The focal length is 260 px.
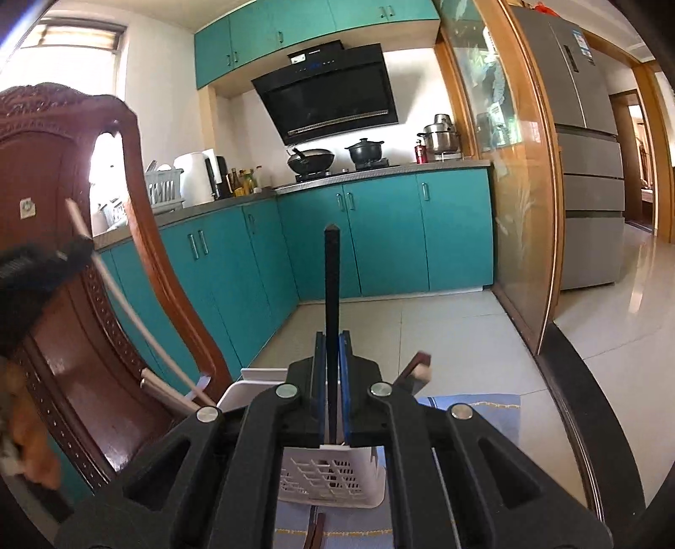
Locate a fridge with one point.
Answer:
(590, 168)

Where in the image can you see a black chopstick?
(331, 286)

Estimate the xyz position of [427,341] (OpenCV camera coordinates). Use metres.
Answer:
(0.429, 0.302, 1.122)

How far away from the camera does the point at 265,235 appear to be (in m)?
1.34

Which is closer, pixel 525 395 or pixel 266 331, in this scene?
pixel 525 395

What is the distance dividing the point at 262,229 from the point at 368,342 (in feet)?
2.55

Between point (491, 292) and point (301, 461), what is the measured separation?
1.54m

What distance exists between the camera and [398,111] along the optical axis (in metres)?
1.52

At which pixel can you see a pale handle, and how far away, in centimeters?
[169, 391], 16.1 centimeters

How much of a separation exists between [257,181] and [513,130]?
1.73 meters

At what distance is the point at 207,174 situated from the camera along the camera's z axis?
0.99 m

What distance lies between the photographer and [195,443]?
5.3 cm

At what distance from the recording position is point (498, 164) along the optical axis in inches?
40.69

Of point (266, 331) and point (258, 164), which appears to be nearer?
point (266, 331)

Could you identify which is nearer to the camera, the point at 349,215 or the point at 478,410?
the point at 478,410

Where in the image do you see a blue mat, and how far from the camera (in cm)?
[500,421], 25.0 cm

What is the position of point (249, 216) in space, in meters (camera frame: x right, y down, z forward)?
(-0.407, -0.283, 1.199)

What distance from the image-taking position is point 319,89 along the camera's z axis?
135.8cm

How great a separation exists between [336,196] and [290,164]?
0.41 metres

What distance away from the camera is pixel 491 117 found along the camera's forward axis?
955 millimetres

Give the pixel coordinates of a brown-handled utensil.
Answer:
(418, 365)

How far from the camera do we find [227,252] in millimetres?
1029
